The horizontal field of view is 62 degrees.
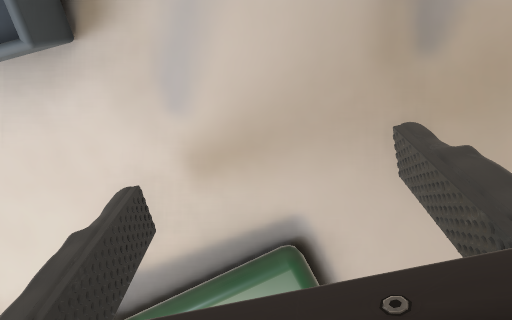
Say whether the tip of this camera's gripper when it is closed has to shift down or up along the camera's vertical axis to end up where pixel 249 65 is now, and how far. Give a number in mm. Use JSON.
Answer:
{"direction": "up", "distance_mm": 55}

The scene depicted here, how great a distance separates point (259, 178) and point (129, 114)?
0.07 meters

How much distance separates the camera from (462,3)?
0.19 m

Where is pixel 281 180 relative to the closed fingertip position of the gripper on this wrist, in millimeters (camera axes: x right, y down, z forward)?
(8, 2, 40)

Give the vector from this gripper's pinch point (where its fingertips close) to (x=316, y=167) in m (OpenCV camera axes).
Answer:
(0.026, -0.005, 0.037)

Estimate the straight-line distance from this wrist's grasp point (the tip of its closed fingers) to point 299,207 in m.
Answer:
0.05

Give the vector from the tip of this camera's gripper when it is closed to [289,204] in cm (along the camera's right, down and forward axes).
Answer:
(1.3, 1.5, 4.5)

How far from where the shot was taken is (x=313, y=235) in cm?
23.6

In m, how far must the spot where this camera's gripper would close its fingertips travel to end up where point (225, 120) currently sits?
0.05

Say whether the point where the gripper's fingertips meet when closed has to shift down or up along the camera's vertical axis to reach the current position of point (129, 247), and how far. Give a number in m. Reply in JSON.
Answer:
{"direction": "down", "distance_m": 0.024}

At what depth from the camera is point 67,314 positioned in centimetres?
11.6

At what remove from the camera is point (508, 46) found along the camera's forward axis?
0.655 feet

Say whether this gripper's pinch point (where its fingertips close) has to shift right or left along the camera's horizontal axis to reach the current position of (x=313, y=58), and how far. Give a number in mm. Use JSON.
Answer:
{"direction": "right", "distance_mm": 22}

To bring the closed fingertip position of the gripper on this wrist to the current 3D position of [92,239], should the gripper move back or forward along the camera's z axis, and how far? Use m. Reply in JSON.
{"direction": "back", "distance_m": 0.041}

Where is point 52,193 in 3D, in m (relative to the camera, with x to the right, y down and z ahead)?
(-0.111, 0.018, 0.231)

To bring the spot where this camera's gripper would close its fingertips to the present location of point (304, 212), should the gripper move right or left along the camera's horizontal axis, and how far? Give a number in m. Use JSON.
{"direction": "right", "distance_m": 0.021}

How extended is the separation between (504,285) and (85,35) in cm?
19.9

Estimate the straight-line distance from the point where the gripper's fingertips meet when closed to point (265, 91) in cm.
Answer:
4.9

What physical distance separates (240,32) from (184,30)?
0.03 m

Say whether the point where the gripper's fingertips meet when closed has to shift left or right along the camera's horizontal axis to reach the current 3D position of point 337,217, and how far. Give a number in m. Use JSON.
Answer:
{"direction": "right", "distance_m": 0.039}
